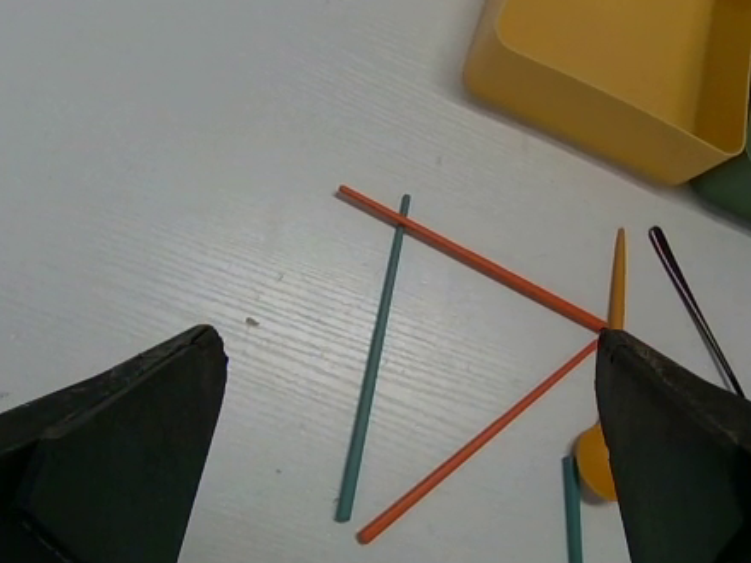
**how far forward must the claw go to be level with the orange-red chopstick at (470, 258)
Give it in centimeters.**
17.9 cm

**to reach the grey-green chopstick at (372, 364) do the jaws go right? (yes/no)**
No

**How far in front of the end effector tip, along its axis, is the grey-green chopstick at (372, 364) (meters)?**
0.112 m

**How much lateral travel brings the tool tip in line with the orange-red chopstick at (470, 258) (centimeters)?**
Right: 2.8 cm

